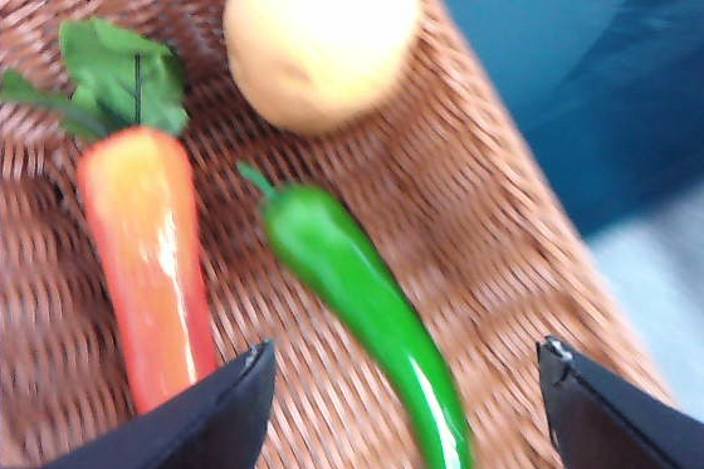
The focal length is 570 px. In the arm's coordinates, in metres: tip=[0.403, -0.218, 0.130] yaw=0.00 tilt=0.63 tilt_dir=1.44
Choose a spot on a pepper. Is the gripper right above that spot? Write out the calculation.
Pepper: at (376, 306)
Going straight down, the gripper lands at: (388, 373)
Offset right in the image ≈ -0.006 m
Offset up in the image ≈ 0.024 m
Image right, in the arm's axes = (cos(yaw), sin(yaw)) = (cos(0.00), sin(0.00)) = (1.000, 0.000)
Image up, in the arm's axes = (-sin(yaw), cos(yaw)) = (0.000, 1.000)
Move = offset right * image right + offset up * image up = -0.006 * (1.000, 0.000) + 0.024 * (0.000, 1.000) = (-0.006, 0.024) m
Goal = tip + move = (0.403, -0.218) + (-0.006, 0.024) = (0.397, -0.194) m
Distance to move = sqrt((-0.006)^2 + 0.024^2) = 0.025 m
Lined up (within 0.02 m)? 0.025 >= 0.02, so no
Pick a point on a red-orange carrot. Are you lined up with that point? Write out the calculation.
Red-orange carrot: at (143, 262)
Going straight down, the gripper lands at: (388, 373)
Offset right in the image ≈ -0.087 m
Offset up in the image ≈ 0.038 m
Image right, in the arm's axes = (cos(yaw), sin(yaw)) = (cos(0.00), sin(0.00)) = (1.000, 0.000)
Image up, in the arm's axes = (-sin(yaw), cos(yaw)) = (0.000, 1.000)
Move = offset right * image right + offset up * image up = -0.087 * (1.000, 0.000) + 0.038 * (0.000, 1.000) = (-0.087, 0.038) m
Goal = tip + move = (0.403, -0.218) + (-0.087, 0.038) = (0.316, -0.180) m
Distance to move = sqrt((-0.087)^2 + 0.038^2) = 0.095 m
Lined up (within 0.02 m)? 0.095 >= 0.02, so no
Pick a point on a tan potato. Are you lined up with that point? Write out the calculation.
Tan potato: at (322, 29)
Going straight down, the gripper lands at: (388, 373)
Offset right in the image ≈ -0.025 m
Offset up in the image ≈ 0.109 m
Image right, in the arm's axes = (cos(yaw), sin(yaw)) = (cos(0.00), sin(0.00)) = (1.000, 0.000)
Image up, in the arm's axes = (-sin(yaw), cos(yaw)) = (0.000, 1.000)
Move = offset right * image right + offset up * image up = -0.025 * (1.000, 0.000) + 0.109 * (0.000, 1.000) = (-0.025, 0.109) m
Goal = tip + move = (0.403, -0.218) + (-0.025, 0.109) = (0.378, -0.109) m
Distance to move = sqrt((-0.025)^2 + 0.109^2) = 0.112 m
Lined up (within 0.02 m)? 0.112 >= 0.02, so no
